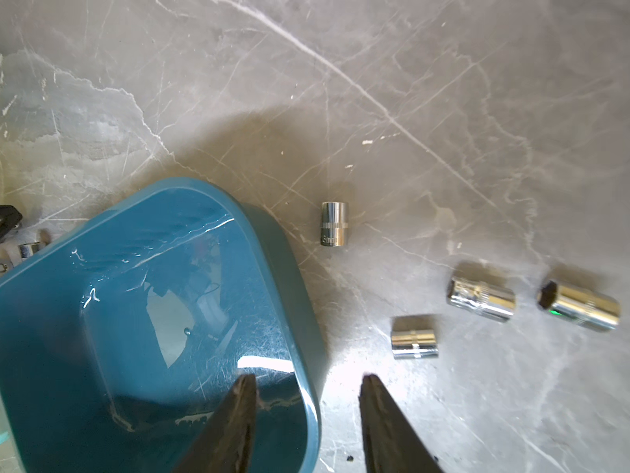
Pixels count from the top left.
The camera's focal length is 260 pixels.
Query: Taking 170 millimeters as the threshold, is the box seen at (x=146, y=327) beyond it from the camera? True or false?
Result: True.
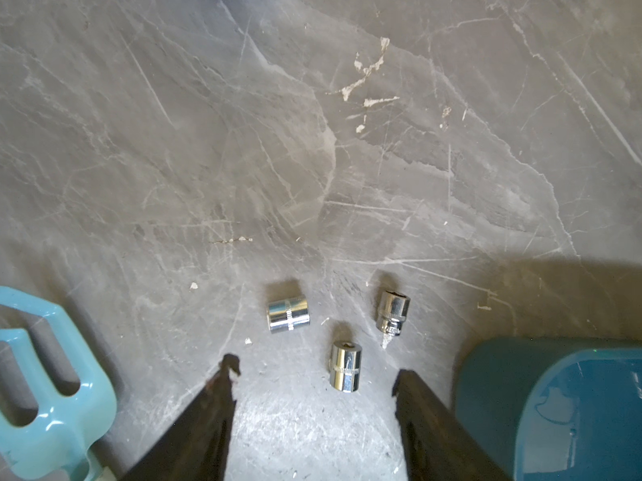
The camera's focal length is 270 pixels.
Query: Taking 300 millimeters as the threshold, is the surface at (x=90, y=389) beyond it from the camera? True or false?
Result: False.
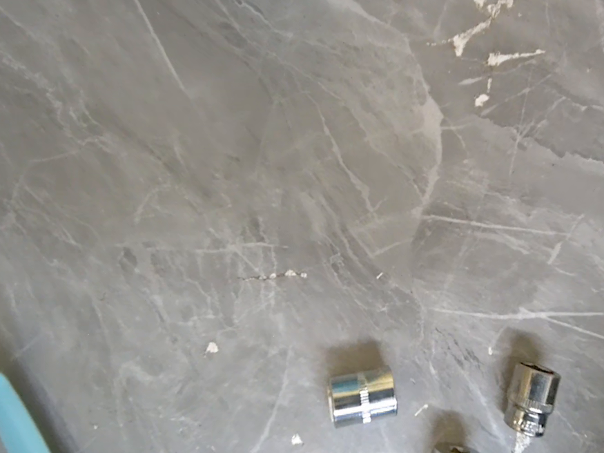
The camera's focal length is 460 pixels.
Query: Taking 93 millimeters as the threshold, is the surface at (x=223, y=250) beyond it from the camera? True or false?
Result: True.
